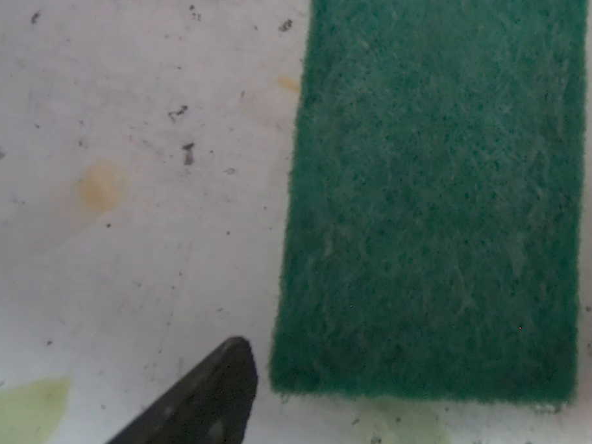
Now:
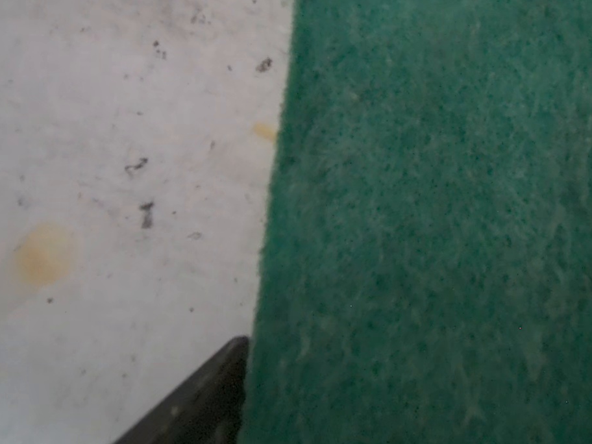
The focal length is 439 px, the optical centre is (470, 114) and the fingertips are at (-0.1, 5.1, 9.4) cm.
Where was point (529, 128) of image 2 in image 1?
[513, 71]
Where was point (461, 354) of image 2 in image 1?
[457, 256]
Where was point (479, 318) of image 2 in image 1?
[472, 227]
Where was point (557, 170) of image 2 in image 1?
[537, 106]
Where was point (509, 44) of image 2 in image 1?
[497, 1]
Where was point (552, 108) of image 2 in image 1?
[533, 55]
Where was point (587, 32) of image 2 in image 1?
out of view
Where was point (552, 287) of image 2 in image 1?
[533, 203]
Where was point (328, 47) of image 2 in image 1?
[343, 3]
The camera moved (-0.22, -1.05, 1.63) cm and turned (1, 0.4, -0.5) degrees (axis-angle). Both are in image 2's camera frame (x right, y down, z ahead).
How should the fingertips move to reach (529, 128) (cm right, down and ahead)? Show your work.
Same point in image 1: (513, 71)
Lens distortion: small, but non-square pixels can throw off triangulation
Depth: about 9.0 cm
Right of the camera = (x - centre x) * depth / focal length = (529 - 470) * 9.0 / 439 = 1.2 cm
Down from the camera = (y - centre y) * depth / focal length = (128 - 114) * 9.0 / 439 = 0.3 cm
Offset = (right, down, depth) - fingertips = (1.2, 0.3, 9.0) - (-0.1, 5.1, 9.4) = (1.3, -4.8, -0.4) cm
If I closed now, would that point be between the fingertips? no
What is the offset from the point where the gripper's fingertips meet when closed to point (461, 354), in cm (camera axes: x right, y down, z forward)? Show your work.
Same point in image 1: (457, 256)
Lens distortion: small
Without the rotation = (457, 256) rotated by (-1, -0.4, 0.5) degrees = (453, 264)
Disparity in y = 264 - 354 = -90 px
Pixels from centre = 264 - 114 = 150 px
Depth = (focal length * move down - pixels from centre * move ahead) / disparity = (439 * (-1.05) - 150 * 1.63) / (-90) = (-460.95 - 244.5) / (-90) = -705.45 / (-90) = 7.8 cm
Right of the camera: about -0.2 cm
Down from the camera: about 4.0 cm
Offset = (right, down, depth) - fingertips = (-0.2, 4.0, 7.8) - (-0.1, 5.1, 9.4) = (-0.1, -1.1, -1.6) cm
If I closed now, would that point be between the fingertips? maybe
